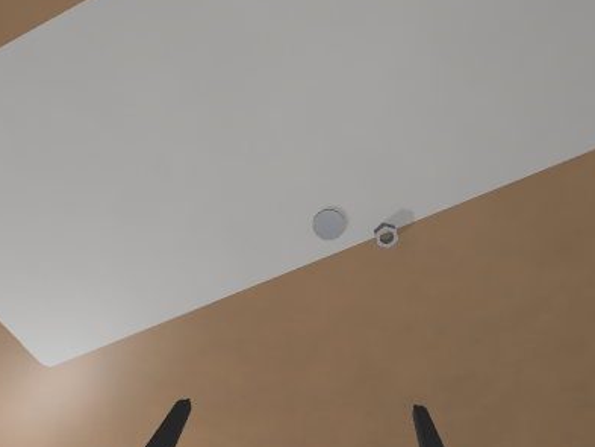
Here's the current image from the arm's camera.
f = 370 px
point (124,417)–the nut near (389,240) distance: 0.31 metres
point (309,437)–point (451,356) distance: 0.17 metres
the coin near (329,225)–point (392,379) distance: 0.17 metres
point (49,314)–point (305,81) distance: 0.28 metres
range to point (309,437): 0.37 metres
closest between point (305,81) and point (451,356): Point (305,81)
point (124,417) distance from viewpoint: 0.36 metres
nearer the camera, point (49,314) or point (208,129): Point (208,129)
